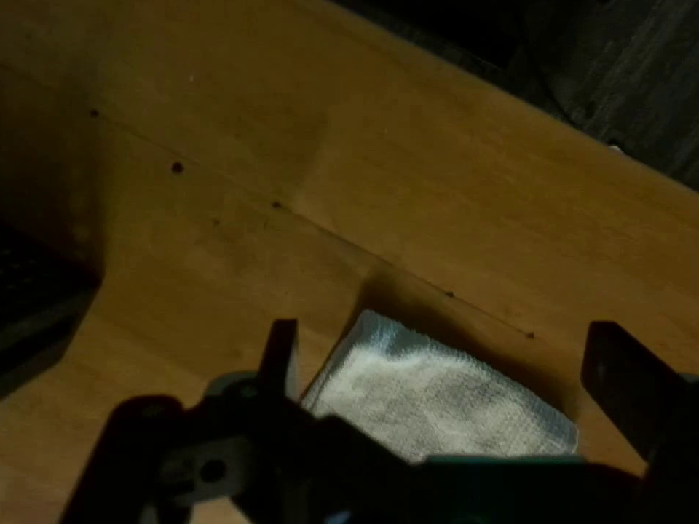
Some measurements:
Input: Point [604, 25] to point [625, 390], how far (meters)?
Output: 1.333 meters
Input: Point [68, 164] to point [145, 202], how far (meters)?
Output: 0.063 meters
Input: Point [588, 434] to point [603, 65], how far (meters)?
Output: 1.098 meters
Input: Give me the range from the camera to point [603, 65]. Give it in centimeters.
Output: 124.8 centimeters
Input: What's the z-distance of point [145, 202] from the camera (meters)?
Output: 0.395 meters
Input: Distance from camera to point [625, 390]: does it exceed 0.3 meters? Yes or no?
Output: no
